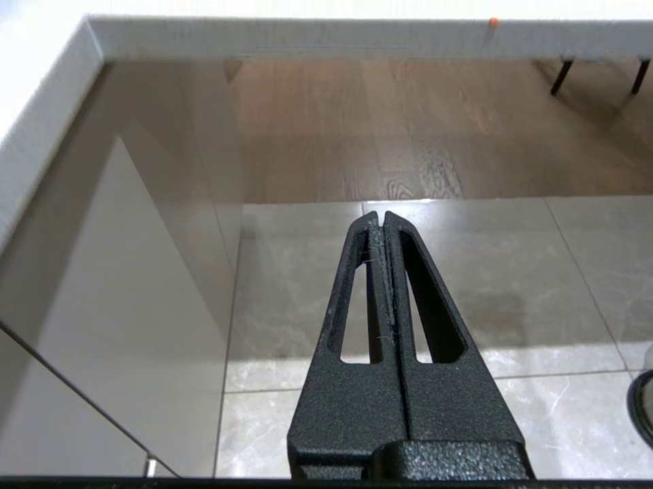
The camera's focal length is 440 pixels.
Seen from the camera, the surface at (586, 140) lies at a depth of 1.69 m.
From the viewpoint of this photo, the surface at (443, 136) is 1.70 m away.
The camera's distance to the surface at (431, 154) is greater than its distance to the surface at (69, 175) by 1.25 m.
Measured from the camera, the surface at (564, 302) is 1.19 m away.
